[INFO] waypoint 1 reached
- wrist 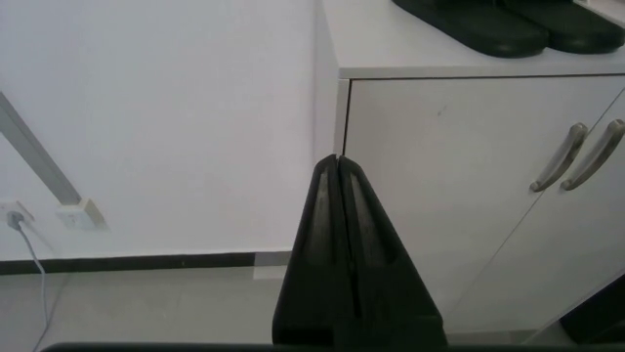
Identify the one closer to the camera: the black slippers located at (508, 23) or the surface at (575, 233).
Going with the black slippers located at (508, 23).

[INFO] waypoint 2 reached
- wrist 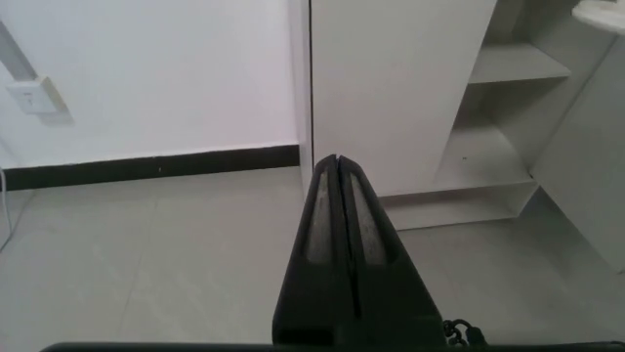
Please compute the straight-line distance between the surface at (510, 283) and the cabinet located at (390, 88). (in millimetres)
473 millimeters or so.

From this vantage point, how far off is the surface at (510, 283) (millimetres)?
It's roughly 625 millimeters from the lens.

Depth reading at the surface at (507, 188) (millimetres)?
That's 700 millimeters.

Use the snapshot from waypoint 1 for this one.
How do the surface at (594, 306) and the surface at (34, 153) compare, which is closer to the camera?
It's the surface at (34, 153).

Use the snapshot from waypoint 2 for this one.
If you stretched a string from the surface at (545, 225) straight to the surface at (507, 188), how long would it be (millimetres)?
Somewhere around 134 millimeters.

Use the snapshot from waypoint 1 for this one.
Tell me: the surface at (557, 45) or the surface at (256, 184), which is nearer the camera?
It's the surface at (557, 45).

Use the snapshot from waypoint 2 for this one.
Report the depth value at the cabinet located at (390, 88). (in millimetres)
Looks like 456 millimeters.

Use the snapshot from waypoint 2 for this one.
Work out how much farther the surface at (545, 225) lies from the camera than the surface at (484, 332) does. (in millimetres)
Roughly 163 millimeters farther from the camera.

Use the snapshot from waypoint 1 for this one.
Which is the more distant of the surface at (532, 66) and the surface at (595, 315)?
The surface at (595, 315) is the more distant one.

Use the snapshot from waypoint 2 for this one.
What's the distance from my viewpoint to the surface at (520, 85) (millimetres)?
Close to 631 millimeters.

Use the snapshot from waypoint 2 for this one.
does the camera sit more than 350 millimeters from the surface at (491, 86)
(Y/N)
Y.

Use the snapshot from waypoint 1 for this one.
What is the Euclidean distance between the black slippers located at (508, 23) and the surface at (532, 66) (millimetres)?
They're about 48 millimeters apart.

